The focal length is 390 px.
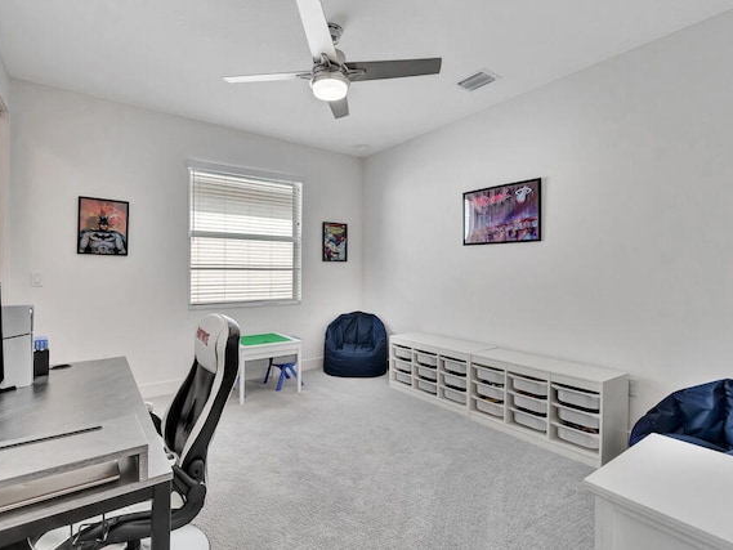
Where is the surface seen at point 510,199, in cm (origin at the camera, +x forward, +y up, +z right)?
(356, 68, 129)

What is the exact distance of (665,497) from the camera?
1.32 meters

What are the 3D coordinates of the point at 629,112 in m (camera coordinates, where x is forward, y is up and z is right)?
(2.82, 1.14, 1.84)

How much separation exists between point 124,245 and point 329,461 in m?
2.71

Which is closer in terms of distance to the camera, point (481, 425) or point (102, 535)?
point (102, 535)

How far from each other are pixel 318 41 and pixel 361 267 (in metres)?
3.60

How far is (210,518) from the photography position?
1.98 m

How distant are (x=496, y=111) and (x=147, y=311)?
3820 millimetres

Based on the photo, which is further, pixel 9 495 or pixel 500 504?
pixel 500 504

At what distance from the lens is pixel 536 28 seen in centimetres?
253

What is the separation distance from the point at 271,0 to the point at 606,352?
3.21 metres

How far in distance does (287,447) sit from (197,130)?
3.22m

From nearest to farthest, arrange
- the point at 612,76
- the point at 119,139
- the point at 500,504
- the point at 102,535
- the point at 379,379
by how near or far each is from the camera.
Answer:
the point at 102,535 → the point at 500,504 → the point at 612,76 → the point at 119,139 → the point at 379,379

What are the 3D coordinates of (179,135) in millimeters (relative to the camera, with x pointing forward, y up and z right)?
(3892, 1405, -1893)

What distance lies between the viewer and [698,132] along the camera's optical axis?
8.26 ft

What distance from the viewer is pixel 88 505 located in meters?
0.85

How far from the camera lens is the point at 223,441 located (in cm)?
288

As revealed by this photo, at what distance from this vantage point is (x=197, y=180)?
408cm

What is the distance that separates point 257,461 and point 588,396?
88.8 inches

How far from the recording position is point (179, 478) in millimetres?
1344

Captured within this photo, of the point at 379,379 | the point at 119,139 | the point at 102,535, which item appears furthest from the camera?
the point at 379,379

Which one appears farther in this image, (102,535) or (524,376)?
(524,376)

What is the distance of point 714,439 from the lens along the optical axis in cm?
221
